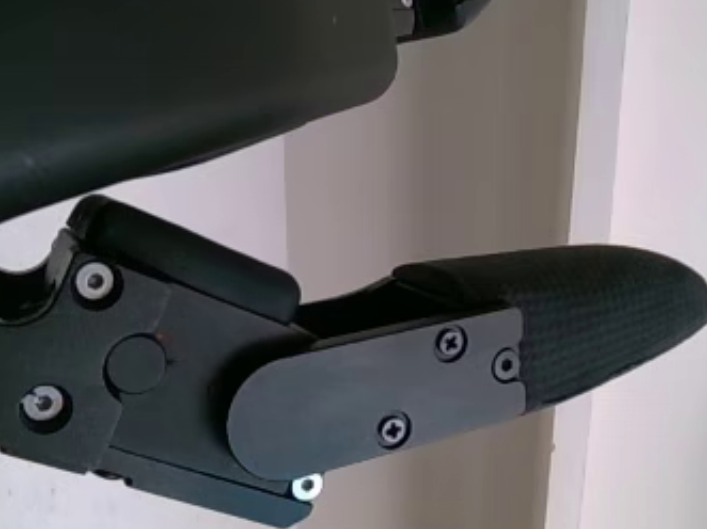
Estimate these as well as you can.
I'd like the distance from the camera to the spot at pixel [584, 146].
A. 39.4 centimetres
B. 21.6 centimetres
A

I'd like the distance from the camera to the spot at pixel [330, 190].
A. 44.9 centimetres
B. 148.7 centimetres
C. 81.7 centimetres
A

I'd like the distance from the camera to the spot at pixel [421, 233].
A. 45.0 centimetres
B. 67.9 centimetres
C. 29.8 centimetres
A

I'd like the distance from the camera to the spot at pixel [415, 203].
A. 98.5 centimetres
B. 146.2 centimetres
C. 44.7 centimetres
D. 66.3 centimetres
C

